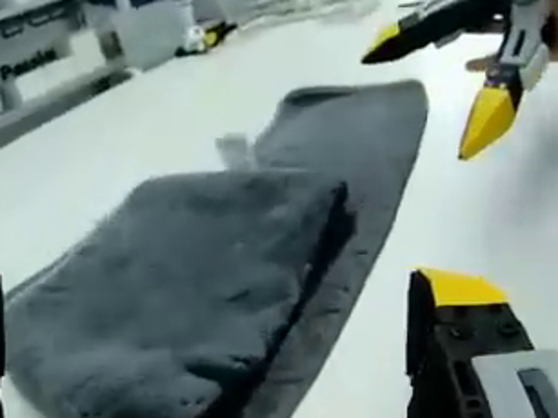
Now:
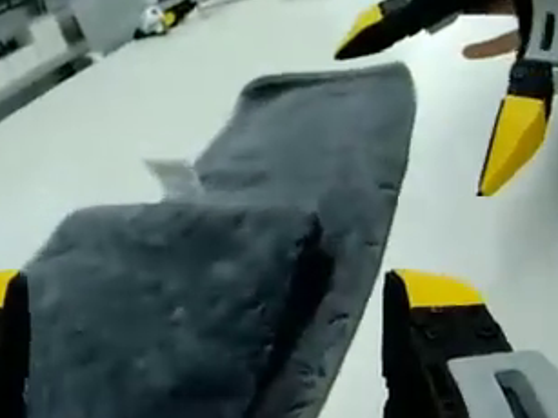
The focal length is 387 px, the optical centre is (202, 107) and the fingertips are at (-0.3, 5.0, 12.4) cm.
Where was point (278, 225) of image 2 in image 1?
[314, 184]
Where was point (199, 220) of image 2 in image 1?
[254, 182]
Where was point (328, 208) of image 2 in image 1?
[353, 182]
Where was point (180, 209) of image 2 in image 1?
[239, 175]
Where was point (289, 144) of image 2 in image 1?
[323, 140]
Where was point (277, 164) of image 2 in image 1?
[312, 155]
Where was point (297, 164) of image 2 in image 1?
[329, 154]
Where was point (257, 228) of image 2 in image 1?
[297, 186]
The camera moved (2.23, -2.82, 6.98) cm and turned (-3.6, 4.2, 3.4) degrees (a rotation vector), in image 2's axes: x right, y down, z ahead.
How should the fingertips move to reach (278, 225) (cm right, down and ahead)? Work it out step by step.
Match in image 1: (314, 184)
Lens distortion: small
Without the rotation = (314, 184) rotated by (3.6, -4.2, -3.4) degrees = (286, 152)
Disparity in y = 152 - 225 = -73 px
Pixels from centre = 152 - 107 = 45 px
Depth = (focal length × move down - pixels from centre × move ahead) / disparity = (387 × (-2.82) - 45 × 6.98) / (-73) = (-1091.34 - 314.1) / (-73) = -1405.44 / (-73) = 19.3 cm
Right of the camera ≈ 4.0 cm
Down from the camera ≈ 6.1 cm
From the fingertips = (right, down, depth) - fingertips = (4.0, 6.1, 19.3) - (-0.3, 5.0, 12.4) = (4.3, 1.1, 6.9) cm
If I closed now, would that point be between the fingertips? no
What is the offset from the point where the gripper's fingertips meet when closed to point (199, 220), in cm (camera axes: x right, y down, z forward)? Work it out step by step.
Match in image 1: (254, 182)
Lens distortion: small
Without the rotation = (254, 182) rotated by (3.6, -4.2, -3.4) degrees = (229, 154)
Disparity in y = 154 - 220 = -66 px
Pixels from centre = 154 - 107 = 47 px
Depth = (focal length × move down - pixels from centre × move ahead) / disparity = (387 × (-2.82) - 47 × 6.98) / (-66) = (-1091.34 - 328.06) / (-66) = -1419.4 / (-66) = 21.5 cm
Right of the camera ≈ -0.2 cm
Down from the camera ≈ 6.5 cm
From the fingertips = (right, down, depth) - fingertips = (-0.2, 6.5, 21.5) - (-0.3, 5.0, 12.4) = (0.1, 1.5, 9.1) cm
If I closed now, would that point be between the fingertips? no
